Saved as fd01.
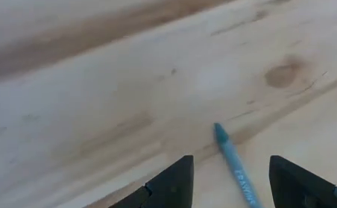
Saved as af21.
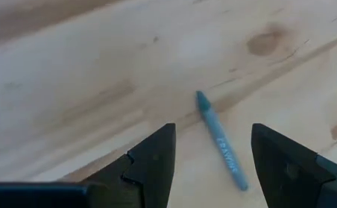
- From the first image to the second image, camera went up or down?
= down
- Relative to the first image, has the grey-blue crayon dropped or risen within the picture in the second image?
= risen
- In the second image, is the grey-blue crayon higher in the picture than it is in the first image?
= yes
